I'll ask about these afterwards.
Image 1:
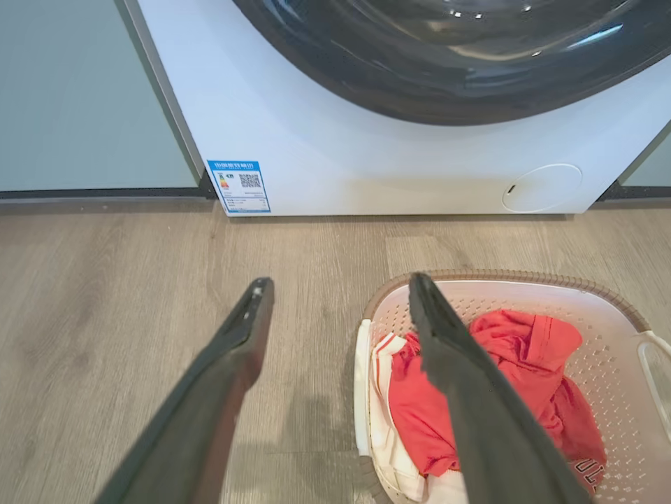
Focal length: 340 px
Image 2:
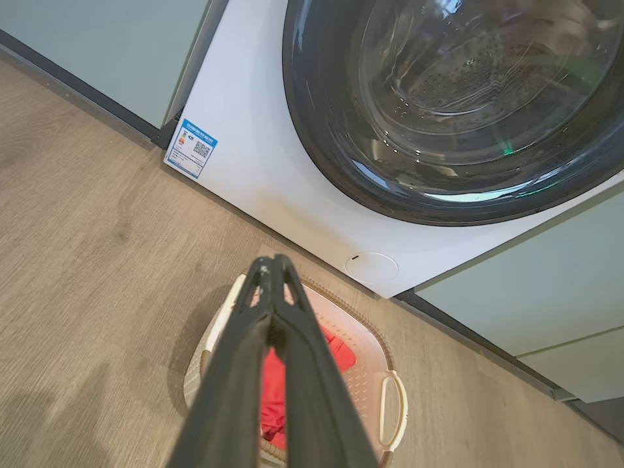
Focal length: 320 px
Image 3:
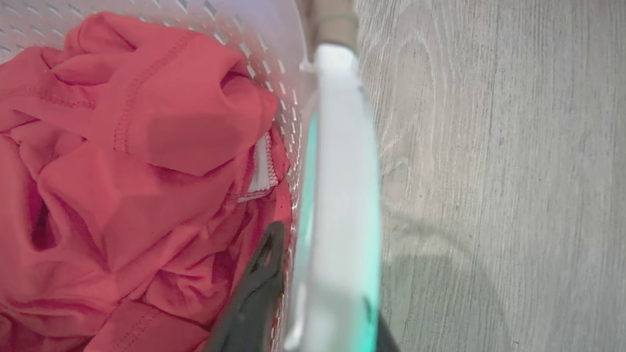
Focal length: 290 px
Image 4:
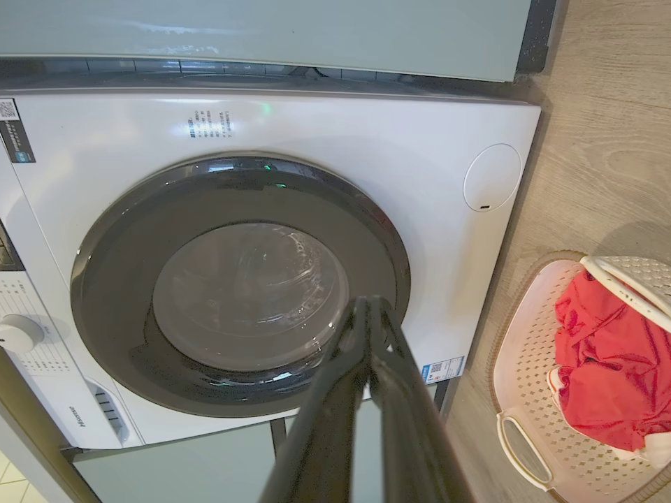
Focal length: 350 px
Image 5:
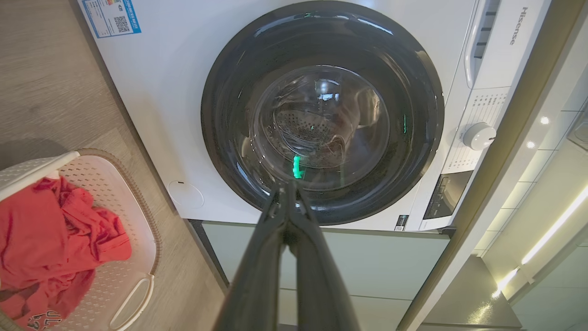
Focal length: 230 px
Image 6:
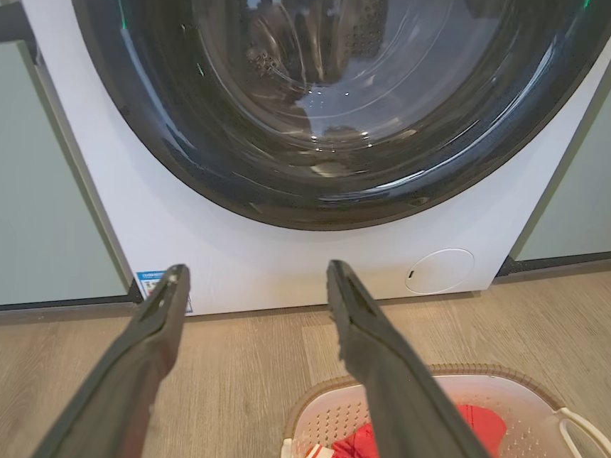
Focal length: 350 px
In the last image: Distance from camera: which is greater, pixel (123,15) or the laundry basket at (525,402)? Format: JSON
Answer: {"value": "laundry basket at (525,402)"}
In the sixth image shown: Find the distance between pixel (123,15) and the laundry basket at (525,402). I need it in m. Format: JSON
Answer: {"value_m": 0.546}
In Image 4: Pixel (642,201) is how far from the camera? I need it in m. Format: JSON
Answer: {"value_m": 0.396}
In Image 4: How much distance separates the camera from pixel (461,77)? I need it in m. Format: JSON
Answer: {"value_m": 0.469}
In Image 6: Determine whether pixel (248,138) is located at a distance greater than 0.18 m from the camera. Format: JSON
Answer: {"value": true}
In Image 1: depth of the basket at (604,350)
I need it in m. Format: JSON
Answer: {"value_m": 0.357}
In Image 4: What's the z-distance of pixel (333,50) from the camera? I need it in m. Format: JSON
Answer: {"value_m": 0.425}
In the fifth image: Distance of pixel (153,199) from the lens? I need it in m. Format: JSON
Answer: {"value_m": 0.646}
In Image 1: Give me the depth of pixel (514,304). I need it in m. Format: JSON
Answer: {"value_m": 0.377}
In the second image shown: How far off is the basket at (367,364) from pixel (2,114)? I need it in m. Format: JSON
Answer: {"value_m": 0.759}
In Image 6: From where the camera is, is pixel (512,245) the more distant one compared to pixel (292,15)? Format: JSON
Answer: {"value": true}
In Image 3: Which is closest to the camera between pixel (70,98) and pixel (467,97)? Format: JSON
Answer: {"value": "pixel (70,98)"}
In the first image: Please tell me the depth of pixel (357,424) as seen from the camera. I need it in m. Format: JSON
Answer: {"value_m": 0.280}
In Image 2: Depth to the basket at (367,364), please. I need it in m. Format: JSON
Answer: {"value_m": 0.540}
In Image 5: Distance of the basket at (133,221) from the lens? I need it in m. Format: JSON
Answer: {"value_m": 0.435}
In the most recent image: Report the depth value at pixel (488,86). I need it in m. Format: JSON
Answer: {"value_m": 0.375}
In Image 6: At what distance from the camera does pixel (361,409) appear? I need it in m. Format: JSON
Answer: {"value_m": 0.418}
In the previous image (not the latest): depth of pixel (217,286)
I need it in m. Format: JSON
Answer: {"value_m": 1.053}
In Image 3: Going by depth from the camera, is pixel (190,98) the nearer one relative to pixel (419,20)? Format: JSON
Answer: {"value": true}
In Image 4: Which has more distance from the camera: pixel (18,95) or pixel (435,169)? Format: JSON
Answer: {"value": "pixel (435,169)"}
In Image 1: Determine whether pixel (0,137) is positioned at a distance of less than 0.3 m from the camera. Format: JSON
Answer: {"value": false}
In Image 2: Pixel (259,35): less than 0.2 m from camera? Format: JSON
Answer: {"value": false}
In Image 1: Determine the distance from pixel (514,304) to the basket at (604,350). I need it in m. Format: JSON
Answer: {"value_m": 0.107}
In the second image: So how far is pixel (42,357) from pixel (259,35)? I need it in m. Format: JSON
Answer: {"value_m": 0.502}
